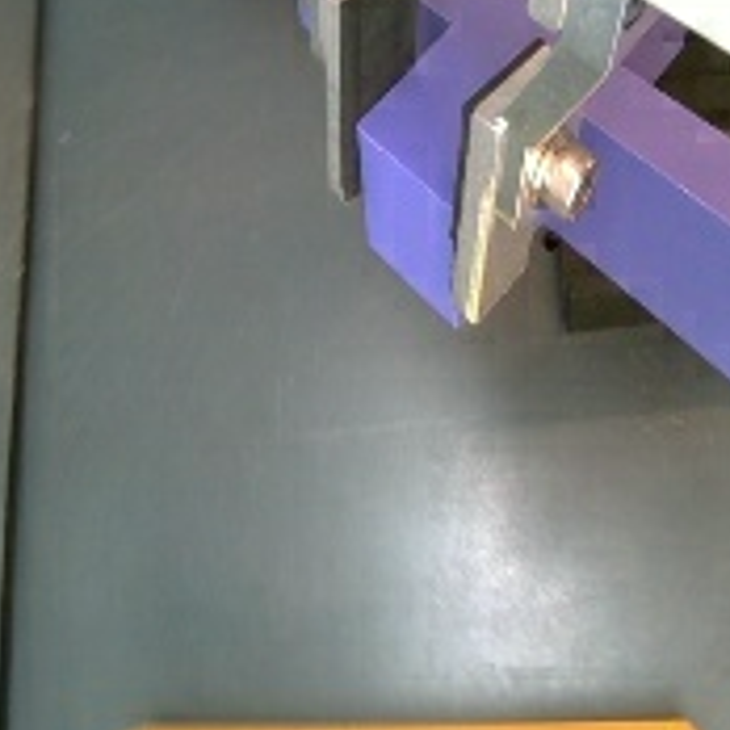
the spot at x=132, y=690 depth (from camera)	310 millimetres
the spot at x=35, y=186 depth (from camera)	363 millimetres
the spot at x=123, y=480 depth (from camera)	326 millimetres
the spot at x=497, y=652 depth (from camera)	272 millimetres
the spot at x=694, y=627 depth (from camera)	255 millimetres
